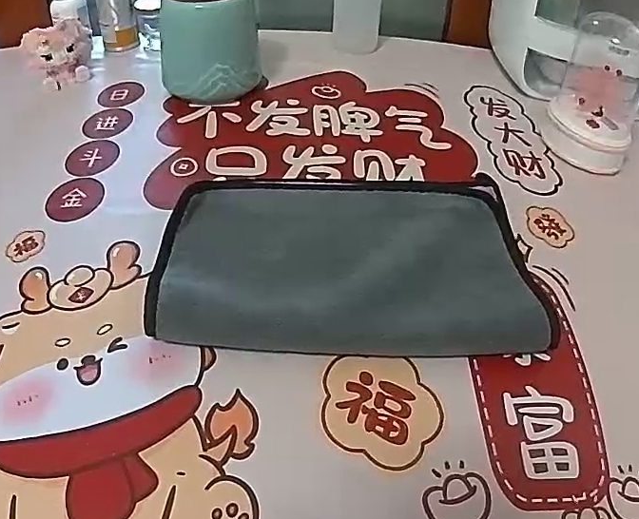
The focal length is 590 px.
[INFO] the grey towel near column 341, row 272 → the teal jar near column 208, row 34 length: 0.310 m.
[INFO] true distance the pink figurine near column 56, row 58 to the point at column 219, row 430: 0.531 m.
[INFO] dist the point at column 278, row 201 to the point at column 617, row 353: 0.309 m.
